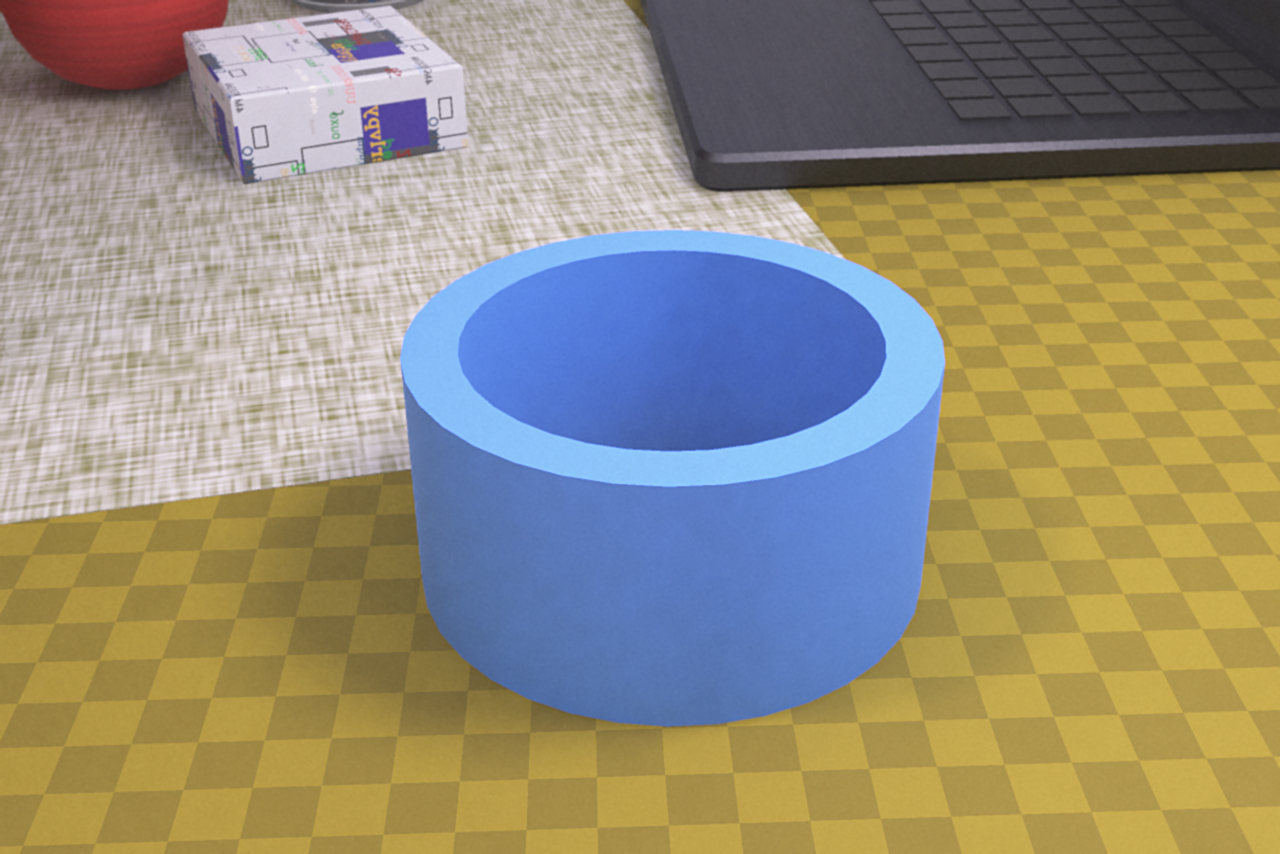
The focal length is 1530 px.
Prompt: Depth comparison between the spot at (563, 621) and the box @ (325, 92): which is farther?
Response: The box @ (325, 92)

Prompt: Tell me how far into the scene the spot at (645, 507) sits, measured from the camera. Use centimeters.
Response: 23.4 centimeters

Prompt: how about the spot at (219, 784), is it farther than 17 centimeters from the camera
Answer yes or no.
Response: Yes

